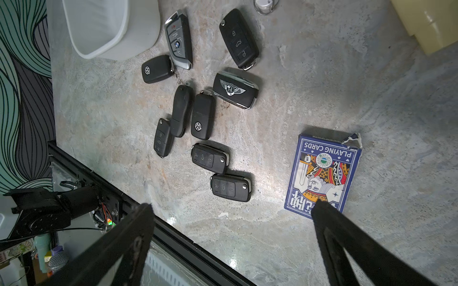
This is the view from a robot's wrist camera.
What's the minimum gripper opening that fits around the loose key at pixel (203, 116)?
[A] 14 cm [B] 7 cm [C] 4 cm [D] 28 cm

C

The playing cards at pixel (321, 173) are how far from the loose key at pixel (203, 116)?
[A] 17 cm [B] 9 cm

A

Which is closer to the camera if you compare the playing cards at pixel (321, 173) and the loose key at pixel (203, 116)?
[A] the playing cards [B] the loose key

A

